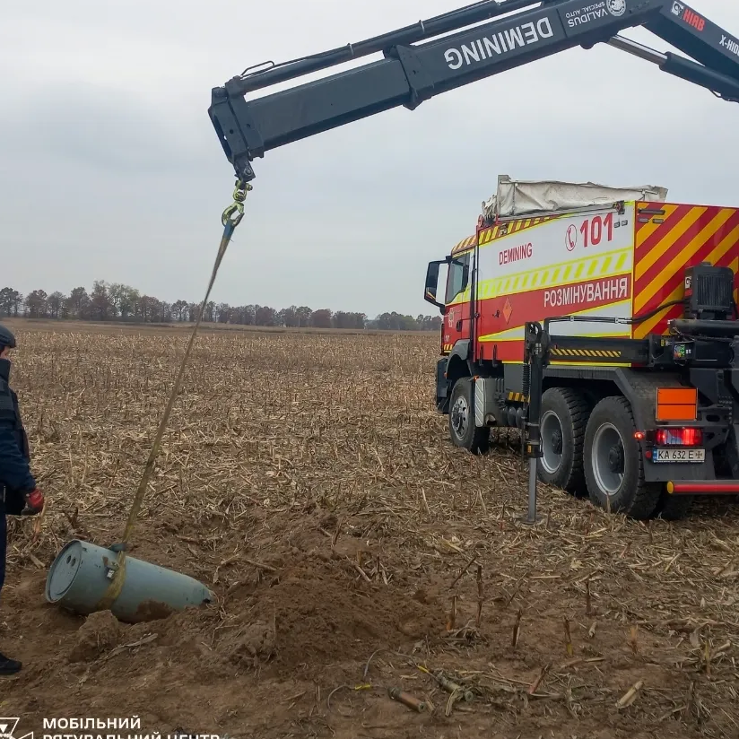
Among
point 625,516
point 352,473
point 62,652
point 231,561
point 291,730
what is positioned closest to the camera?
point 291,730

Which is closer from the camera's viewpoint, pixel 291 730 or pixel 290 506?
pixel 291 730

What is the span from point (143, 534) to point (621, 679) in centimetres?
401

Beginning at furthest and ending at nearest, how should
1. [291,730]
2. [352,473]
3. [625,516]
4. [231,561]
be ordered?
1. [352,473]
2. [625,516]
3. [231,561]
4. [291,730]

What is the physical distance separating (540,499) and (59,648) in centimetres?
500

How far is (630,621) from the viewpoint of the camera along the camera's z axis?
198 inches

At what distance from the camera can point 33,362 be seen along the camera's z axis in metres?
24.5

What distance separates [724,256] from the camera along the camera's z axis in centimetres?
797

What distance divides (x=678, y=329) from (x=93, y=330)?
51343 mm

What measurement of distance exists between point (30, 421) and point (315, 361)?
1816cm

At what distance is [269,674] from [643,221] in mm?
5416

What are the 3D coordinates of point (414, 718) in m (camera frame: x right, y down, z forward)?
(0.20, 1.56, 3.77)

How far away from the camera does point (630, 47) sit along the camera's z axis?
8.14 meters

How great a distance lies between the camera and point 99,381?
61.9 feet

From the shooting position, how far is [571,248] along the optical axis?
29.2ft

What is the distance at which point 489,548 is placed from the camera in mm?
6525

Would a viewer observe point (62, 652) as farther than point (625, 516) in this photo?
No

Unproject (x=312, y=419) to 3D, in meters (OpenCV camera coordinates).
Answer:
(-0.92, 0.80, 13.64)

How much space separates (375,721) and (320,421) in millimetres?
9624

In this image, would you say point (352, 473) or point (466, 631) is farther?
point (352, 473)

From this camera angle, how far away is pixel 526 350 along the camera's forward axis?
8141mm

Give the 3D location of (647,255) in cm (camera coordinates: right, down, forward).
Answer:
(257, -105, 769)

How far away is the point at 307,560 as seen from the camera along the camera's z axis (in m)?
5.55
